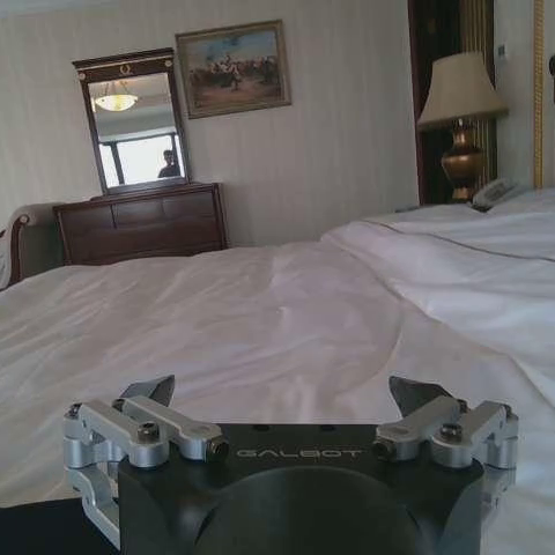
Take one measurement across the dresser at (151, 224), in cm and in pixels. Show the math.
Physical size ≈ 113.8 cm
Opposite edges: (61, 237), (222, 214)
Size in pixels = sqrt((222 - 61)^2 + (237 - 214)^2) = 163 px
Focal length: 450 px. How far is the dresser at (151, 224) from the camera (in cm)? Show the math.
Distance = focal length * physical size / size in pixels = 450 * 113.8 / 163 = 314.2 cm
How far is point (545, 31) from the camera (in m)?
1.932
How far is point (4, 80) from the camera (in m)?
3.374
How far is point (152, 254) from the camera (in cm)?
320.6
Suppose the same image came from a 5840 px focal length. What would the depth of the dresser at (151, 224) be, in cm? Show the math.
Distance = focal length * physical size / size in pixels = 5840 * 113.8 / 163 = 4077.3 cm
